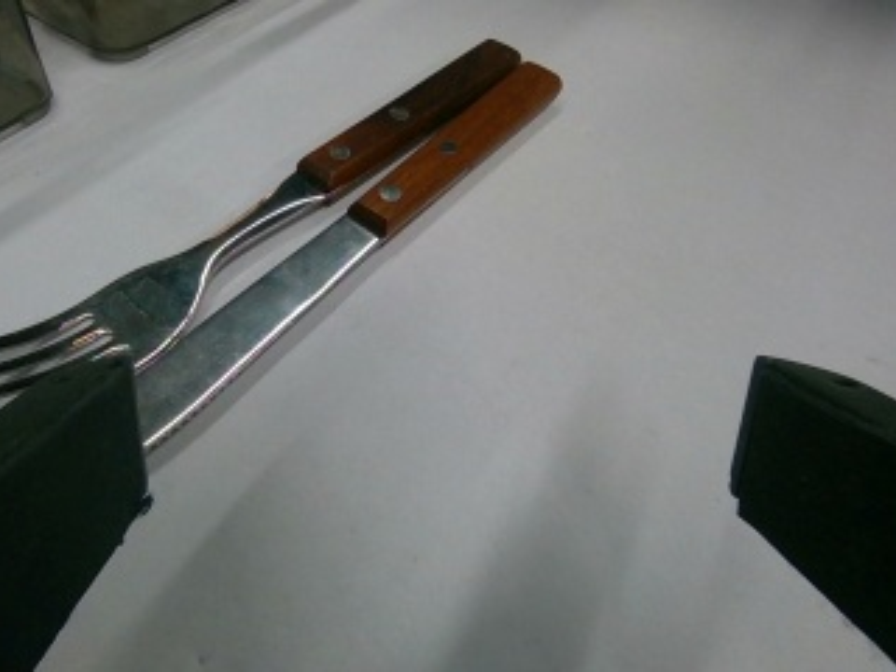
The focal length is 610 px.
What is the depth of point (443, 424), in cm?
13.1
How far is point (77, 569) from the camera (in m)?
0.071
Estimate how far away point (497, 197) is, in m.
0.177
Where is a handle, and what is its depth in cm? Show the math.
Position in the image: (407, 119)
Edges: (400, 99), (425, 136)
Size in the image = √((425 − 400)² + (136 − 99)²) = 45 px
Real size ≈ 1.4 cm
Distance from the camera = focal length × real size / size in the image = 610 × 1.4 / 45 = 19.0 cm
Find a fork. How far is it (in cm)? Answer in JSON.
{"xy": [133, 315], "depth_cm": 13.6}
